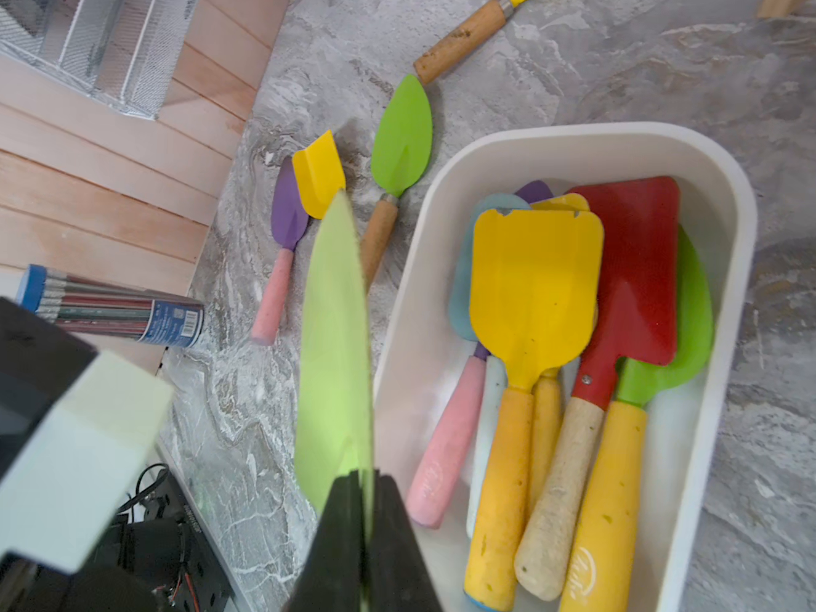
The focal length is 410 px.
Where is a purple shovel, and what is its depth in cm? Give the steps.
Location: (290, 219)
Edges: (268, 345), (295, 178)
Size in pixels = √((295 - 268)² + (345 - 178)²) = 169 px
Real size ≈ 18.2 cm
Distance = focal length × real size / size in pixels = 410 × 18.2 / 169 = 44.2 cm
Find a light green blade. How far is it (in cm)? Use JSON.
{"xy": [401, 152], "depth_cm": 38.9}
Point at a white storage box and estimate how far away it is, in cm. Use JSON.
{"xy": [573, 155], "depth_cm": 23.4}
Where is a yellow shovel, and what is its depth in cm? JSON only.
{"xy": [536, 249], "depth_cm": 23.9}
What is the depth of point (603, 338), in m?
0.226
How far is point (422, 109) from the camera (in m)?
0.375
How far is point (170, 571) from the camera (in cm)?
43.4
